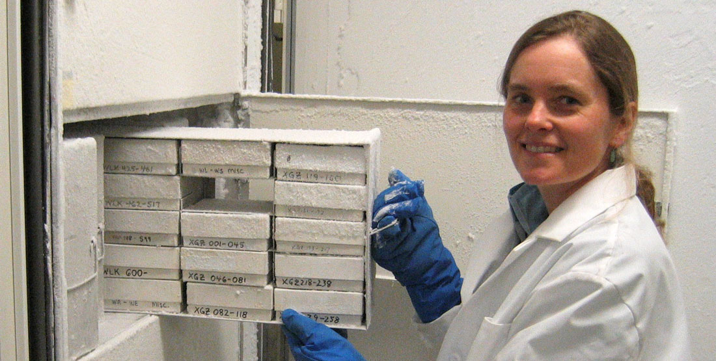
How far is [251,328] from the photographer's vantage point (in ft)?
5.92

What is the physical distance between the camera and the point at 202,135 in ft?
3.77

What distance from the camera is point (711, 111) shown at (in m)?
1.60

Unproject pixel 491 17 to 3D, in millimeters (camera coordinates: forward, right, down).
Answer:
(1741, 394, -479)

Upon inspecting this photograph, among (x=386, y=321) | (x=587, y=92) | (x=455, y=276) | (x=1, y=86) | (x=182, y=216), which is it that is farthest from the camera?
(x=386, y=321)

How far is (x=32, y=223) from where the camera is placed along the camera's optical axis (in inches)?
33.0

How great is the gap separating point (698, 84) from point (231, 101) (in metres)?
1.29

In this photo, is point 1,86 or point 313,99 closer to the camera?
point 1,86

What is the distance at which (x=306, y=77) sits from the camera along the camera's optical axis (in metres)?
1.90

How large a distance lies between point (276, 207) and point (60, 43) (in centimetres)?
49

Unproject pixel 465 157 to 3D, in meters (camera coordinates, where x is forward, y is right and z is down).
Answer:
(1.63, 0.29, -0.06)

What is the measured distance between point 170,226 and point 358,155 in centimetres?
40

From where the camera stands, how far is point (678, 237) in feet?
5.40

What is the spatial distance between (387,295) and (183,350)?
24.5 inches

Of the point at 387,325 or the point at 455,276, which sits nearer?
the point at 455,276

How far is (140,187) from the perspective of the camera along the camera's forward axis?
1152 millimetres

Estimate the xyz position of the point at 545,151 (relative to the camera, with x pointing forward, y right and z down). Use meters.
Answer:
(1.02, 0.32, -0.05)

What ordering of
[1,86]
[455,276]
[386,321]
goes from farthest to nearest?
[386,321] → [455,276] → [1,86]

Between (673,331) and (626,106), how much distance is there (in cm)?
38

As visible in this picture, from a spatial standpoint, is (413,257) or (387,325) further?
(387,325)

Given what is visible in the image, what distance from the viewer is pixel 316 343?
3.80ft

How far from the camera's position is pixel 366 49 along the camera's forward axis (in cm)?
183

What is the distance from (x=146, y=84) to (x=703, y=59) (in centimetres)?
143
